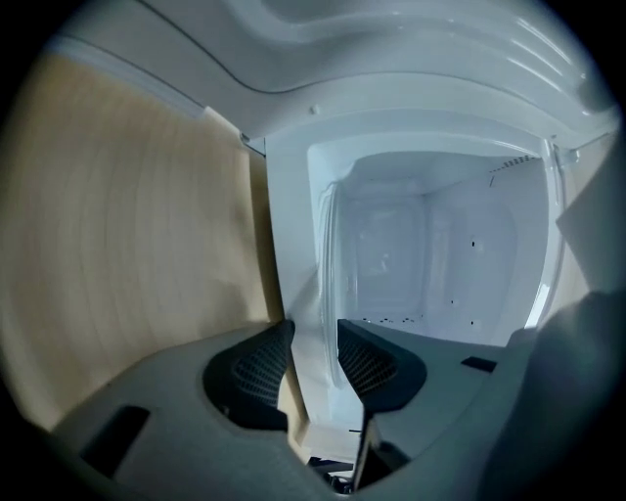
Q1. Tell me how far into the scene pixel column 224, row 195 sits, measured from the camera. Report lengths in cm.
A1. Approx. 7.5 cm.

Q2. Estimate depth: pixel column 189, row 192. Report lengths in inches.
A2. Approx. 2.2 in.

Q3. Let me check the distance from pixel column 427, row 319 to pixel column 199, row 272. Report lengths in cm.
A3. Approx. 39.4 cm.

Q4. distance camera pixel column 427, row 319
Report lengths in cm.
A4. Approx. 26.0 cm.

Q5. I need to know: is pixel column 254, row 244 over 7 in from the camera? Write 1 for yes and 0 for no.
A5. 0

